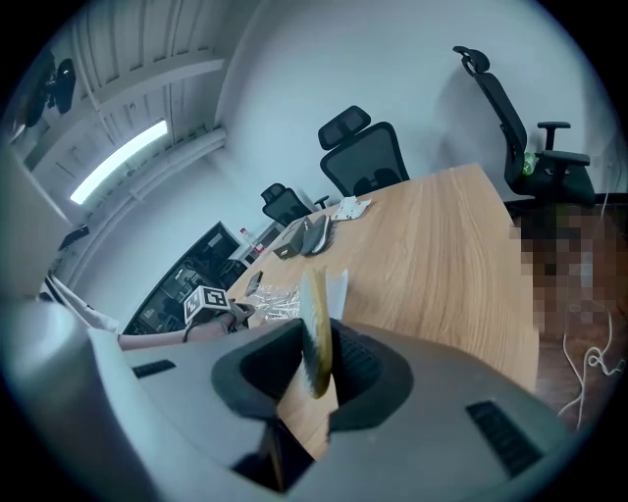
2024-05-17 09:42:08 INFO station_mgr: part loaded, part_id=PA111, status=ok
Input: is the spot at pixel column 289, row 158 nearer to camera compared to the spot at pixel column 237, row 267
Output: Yes
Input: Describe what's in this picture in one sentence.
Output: A fisheye view of an office shows gripper jaws holding a thin yellowish piece, with a wood-topped table, black mesh chairs, white walls and a lit ceiling light beyond.
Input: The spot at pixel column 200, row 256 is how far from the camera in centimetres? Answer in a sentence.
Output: Along the camera's viewing axis, the spot at pixel column 200, row 256 is 231 centimeters out.
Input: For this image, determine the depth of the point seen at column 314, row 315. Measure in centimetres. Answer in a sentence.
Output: The estimated depth of the point seen at column 314, row 315 from the camera is 9 centimeters.
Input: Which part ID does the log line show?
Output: The part ID in the log line is PA111.
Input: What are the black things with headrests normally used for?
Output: Sitting at a desk or table
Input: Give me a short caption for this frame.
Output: A gripper holds a thin yellowish object at a wooden table in an office with black chairs.
